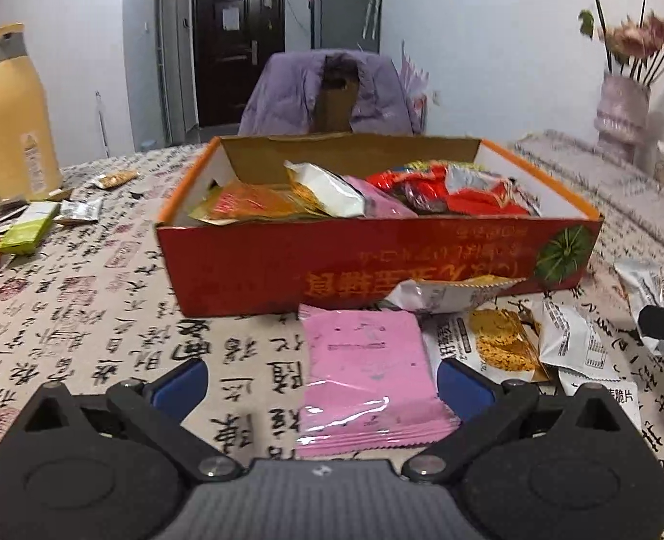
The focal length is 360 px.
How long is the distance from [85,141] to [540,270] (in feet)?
9.804

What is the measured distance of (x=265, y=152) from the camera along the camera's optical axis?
38.9 centimetres

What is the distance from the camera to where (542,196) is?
0.301m

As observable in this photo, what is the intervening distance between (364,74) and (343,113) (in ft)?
0.507

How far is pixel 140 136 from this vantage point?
2.424 meters

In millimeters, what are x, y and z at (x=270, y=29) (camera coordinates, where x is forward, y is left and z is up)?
(3749, 751, 3014)

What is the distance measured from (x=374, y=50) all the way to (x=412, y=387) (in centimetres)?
311.7

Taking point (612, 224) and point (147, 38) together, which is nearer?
point (612, 224)

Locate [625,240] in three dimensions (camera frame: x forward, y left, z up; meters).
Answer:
(0.350, -0.380, 0.039)

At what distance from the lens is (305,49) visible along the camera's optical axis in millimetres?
3988

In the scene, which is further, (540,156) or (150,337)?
(540,156)

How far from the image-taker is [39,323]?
21.2cm

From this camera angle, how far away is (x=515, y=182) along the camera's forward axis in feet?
1.128

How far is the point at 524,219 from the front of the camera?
8.35 inches

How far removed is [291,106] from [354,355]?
1.084 metres

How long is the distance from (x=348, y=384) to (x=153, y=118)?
331.5cm

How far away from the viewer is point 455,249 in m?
0.220

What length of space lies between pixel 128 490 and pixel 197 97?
489.1 centimetres

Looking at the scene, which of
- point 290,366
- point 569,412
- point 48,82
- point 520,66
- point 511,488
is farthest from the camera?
point 48,82

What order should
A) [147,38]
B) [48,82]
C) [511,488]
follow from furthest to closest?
[147,38]
[48,82]
[511,488]

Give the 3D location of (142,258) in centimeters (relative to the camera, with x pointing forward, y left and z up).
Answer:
(29.2, 17.0, 1.1)

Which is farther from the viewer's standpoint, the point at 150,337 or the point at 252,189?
the point at 252,189

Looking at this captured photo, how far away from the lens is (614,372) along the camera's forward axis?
0.529 ft
